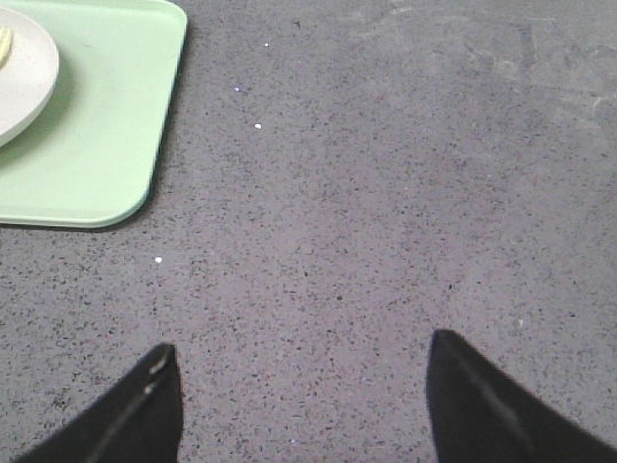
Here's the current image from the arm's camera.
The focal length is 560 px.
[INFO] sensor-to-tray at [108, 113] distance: 43.7 cm.
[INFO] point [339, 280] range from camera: 36.2 cm.
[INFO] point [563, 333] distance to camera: 35.4 cm.
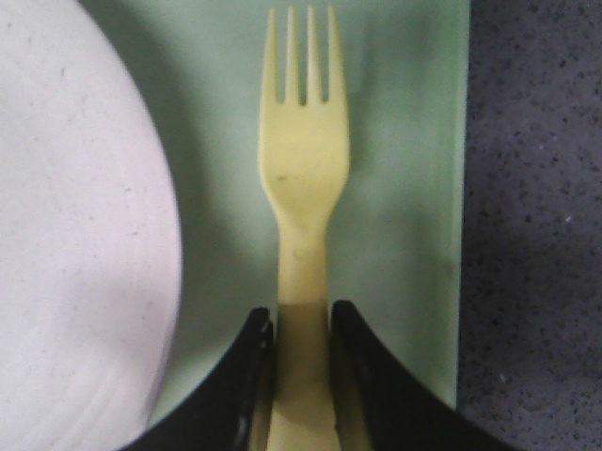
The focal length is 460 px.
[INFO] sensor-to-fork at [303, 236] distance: 11.4 cm.
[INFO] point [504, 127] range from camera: 15.2 cm.
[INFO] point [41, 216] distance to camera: 14.5 cm.
